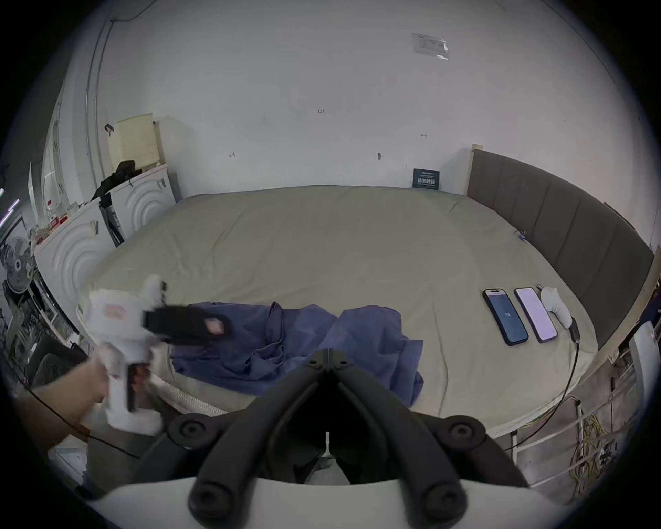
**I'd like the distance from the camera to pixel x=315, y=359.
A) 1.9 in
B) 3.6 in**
B

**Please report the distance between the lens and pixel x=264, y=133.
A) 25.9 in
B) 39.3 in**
B

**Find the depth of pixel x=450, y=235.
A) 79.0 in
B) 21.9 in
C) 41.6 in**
B

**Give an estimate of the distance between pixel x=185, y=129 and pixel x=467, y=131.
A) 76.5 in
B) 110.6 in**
A

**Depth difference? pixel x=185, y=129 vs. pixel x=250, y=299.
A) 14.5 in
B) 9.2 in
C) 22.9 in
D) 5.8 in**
C

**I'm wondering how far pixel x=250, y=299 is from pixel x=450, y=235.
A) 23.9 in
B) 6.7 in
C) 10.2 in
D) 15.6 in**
A

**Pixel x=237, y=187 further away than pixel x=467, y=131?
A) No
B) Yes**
B

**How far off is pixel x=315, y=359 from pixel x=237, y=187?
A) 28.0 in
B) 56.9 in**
B

